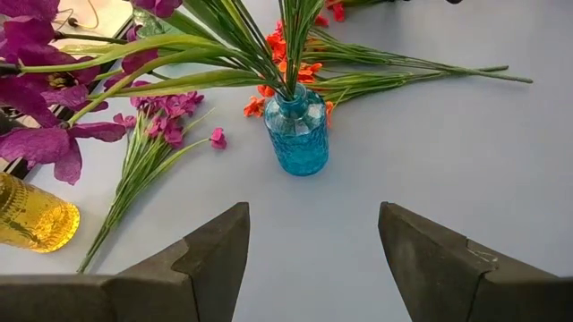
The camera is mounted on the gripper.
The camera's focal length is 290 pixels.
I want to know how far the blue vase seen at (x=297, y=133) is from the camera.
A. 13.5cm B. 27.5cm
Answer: B. 27.5cm
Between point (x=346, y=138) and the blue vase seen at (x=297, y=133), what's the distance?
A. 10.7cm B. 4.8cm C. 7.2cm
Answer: A. 10.7cm
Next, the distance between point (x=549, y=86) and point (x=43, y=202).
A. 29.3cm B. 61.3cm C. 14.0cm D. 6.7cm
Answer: B. 61.3cm
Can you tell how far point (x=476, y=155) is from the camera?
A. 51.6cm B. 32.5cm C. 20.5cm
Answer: B. 32.5cm
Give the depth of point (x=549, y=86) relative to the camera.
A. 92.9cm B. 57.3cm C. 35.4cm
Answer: C. 35.4cm
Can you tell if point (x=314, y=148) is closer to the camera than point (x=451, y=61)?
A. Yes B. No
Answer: A. Yes
